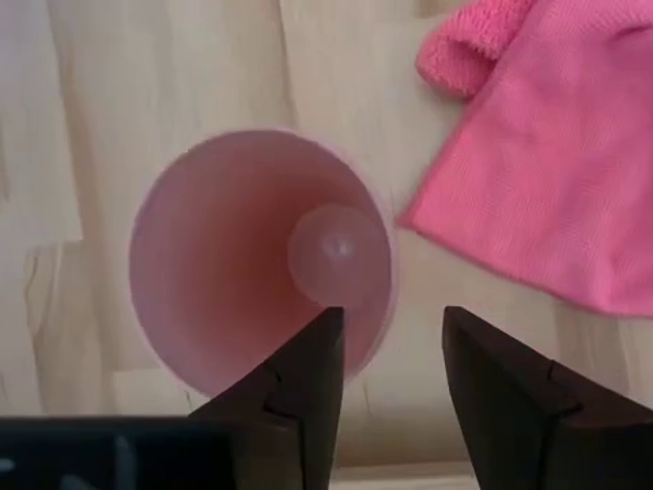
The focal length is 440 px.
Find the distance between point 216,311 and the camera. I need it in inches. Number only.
6.4
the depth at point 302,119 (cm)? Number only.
23.5
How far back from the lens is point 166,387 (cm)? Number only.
25.6
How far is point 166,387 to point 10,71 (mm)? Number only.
212
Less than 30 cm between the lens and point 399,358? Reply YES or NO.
YES
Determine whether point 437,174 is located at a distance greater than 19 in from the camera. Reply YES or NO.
NO
